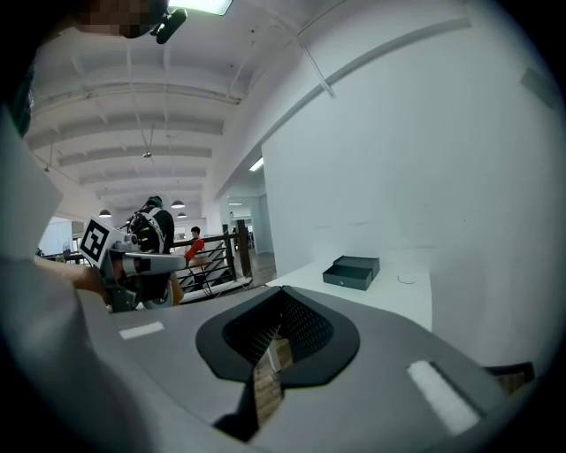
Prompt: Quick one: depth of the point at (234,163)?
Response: 2.077 m

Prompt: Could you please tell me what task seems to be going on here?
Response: It looks as though someone is using a hand-held gripper to handle objects at a table.

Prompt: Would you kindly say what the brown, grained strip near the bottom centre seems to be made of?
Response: It seems to be made of wood, or something with a wood-like finish.

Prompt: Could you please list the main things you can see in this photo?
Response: There is a dark open box on a white table, a black gripper part in the foreground, a black-and-white square marker, a railing, hanging lamps and some people in the background.

